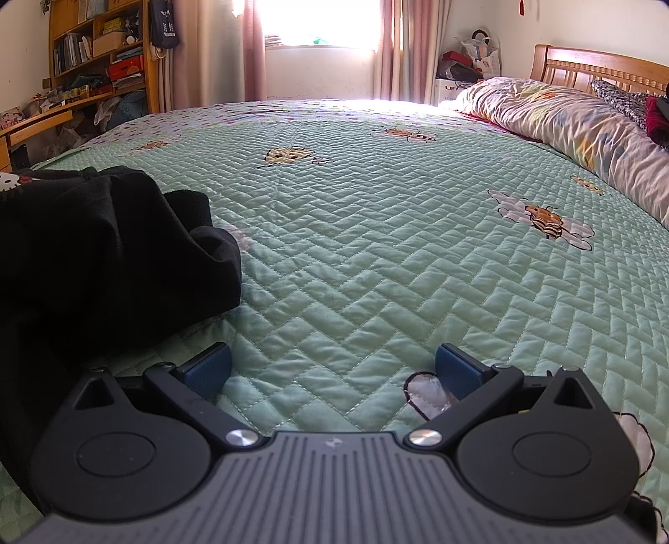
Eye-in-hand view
Operator: Tell me which of the spot at column 396, row 340 and the spot at column 257, row 292 is more distant from the lens.
Robot: The spot at column 257, row 292
Operator: What's the distance to the spot at column 260, row 28 from the camera position? Don't use digits.
Robot: One hundred sixty-eight centimetres
Operator: How far away from the viewer does the spot at column 330, row 351 sit? Don't use digits.
Robot: Fifteen centimetres
Operator: I'd like the distance from the camera to the spot at column 293, row 73. Don't use digits.
Robot: One hundred ninety-seven centimetres
Operator: Give me the depth of the spot at column 386, row 39. Don't use digits.
Robot: One hundred eighty centimetres
